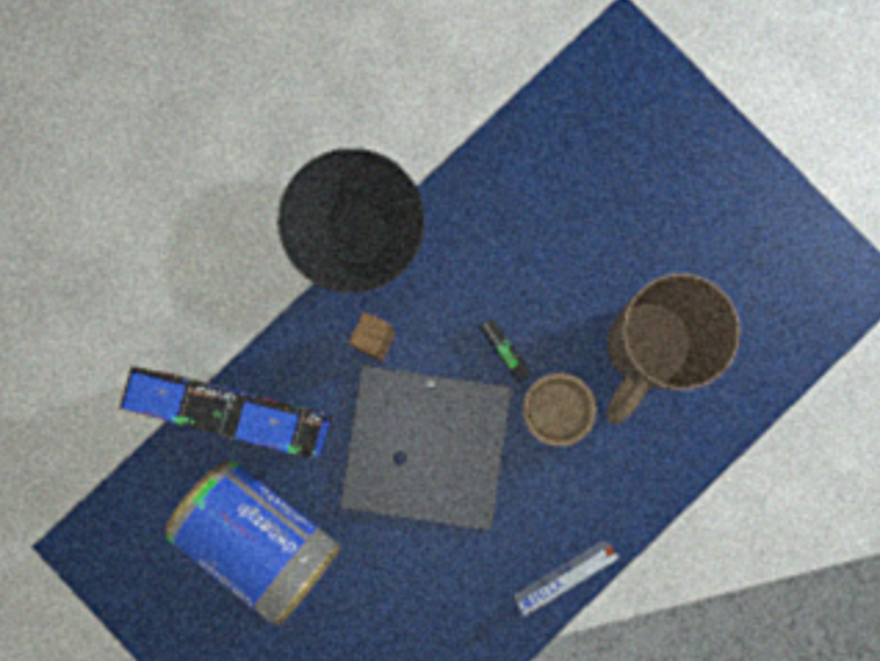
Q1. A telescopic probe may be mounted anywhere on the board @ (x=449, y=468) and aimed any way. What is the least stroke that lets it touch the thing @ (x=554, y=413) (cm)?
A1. 1

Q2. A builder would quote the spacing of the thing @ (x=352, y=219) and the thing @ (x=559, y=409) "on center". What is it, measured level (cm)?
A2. 21

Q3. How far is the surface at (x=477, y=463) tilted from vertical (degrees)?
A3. 90

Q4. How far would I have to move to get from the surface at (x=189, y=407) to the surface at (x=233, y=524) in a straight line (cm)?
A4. 9

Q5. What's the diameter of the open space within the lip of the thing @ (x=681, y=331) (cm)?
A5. 8

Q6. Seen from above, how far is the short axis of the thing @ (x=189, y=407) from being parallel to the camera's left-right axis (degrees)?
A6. 73

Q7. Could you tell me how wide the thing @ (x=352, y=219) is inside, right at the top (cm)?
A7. 11

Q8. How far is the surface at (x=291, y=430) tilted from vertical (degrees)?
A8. 90

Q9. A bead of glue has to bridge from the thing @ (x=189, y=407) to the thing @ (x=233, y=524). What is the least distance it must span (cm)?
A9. 2

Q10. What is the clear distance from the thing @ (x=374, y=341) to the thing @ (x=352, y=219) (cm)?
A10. 2

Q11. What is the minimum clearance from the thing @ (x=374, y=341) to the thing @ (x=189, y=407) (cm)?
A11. 6

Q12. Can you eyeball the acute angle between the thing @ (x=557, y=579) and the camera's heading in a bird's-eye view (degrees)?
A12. 61

